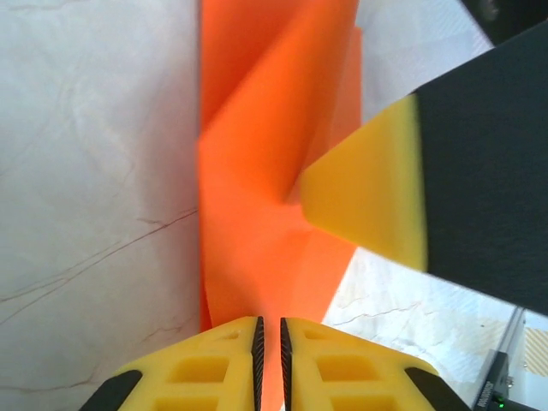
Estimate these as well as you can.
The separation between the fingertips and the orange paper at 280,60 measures 89 millimeters.
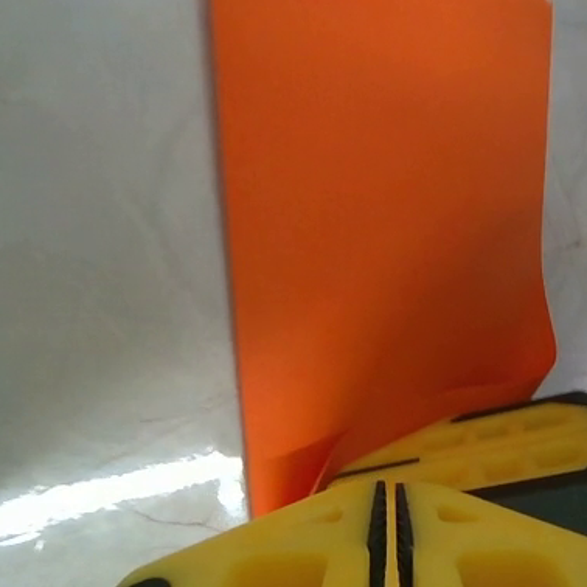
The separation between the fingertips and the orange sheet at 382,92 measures 84 millimeters.
